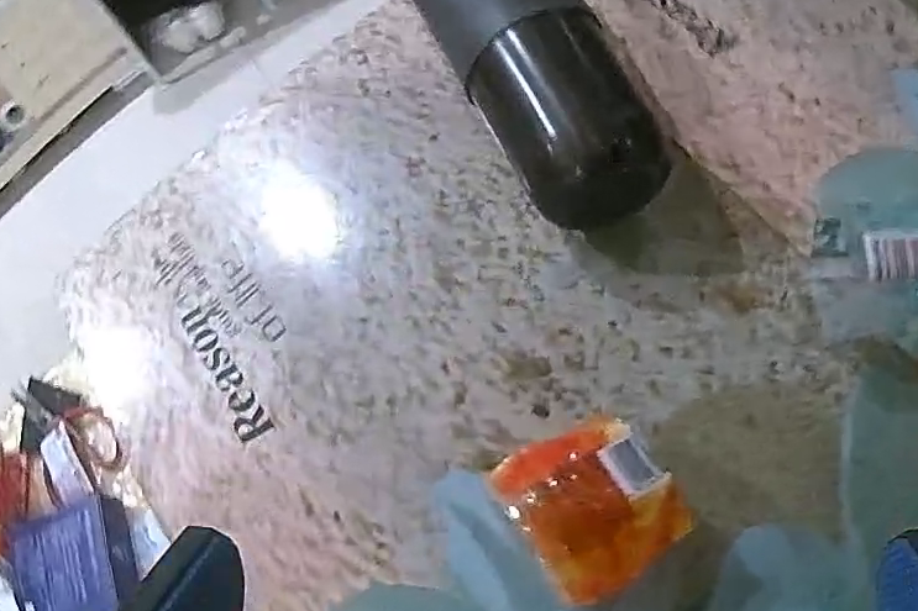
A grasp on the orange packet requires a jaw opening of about 5.1 cm.
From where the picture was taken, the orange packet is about 25.5 cm away.
